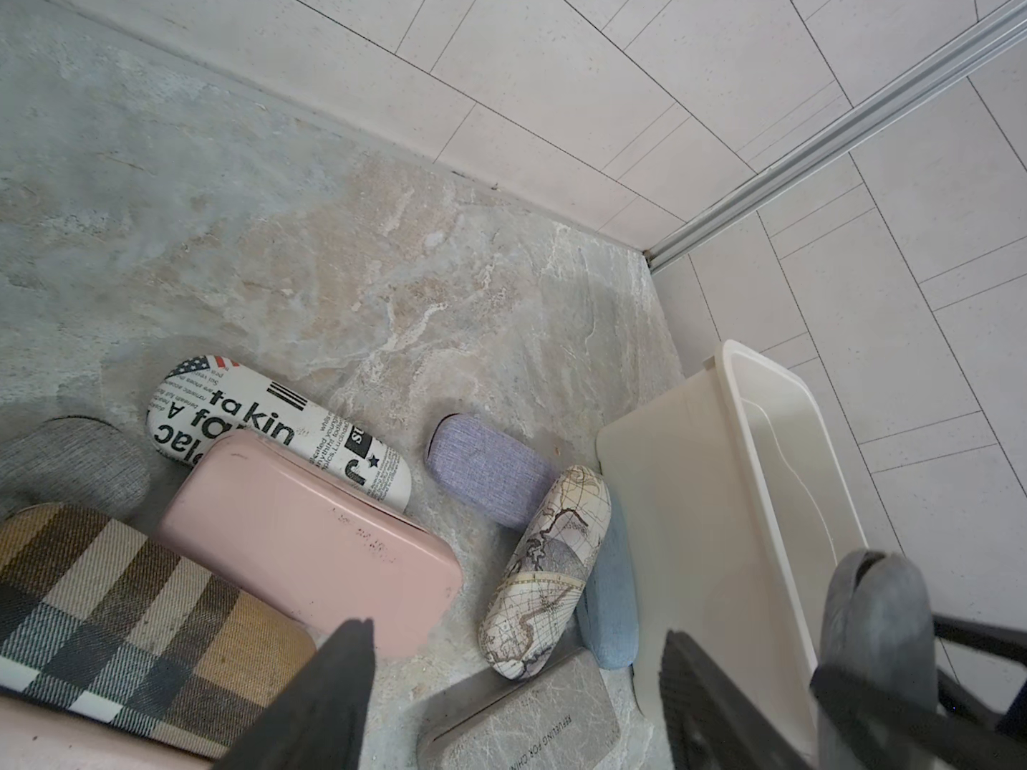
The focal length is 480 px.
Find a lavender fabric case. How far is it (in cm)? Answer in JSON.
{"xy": [481, 463], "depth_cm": 37.7}
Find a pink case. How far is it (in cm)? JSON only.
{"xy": [266, 521], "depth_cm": 25.0}
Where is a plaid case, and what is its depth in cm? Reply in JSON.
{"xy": [71, 613], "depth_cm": 18.4}
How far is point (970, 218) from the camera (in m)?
0.554
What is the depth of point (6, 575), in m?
0.175
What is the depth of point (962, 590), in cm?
53.8
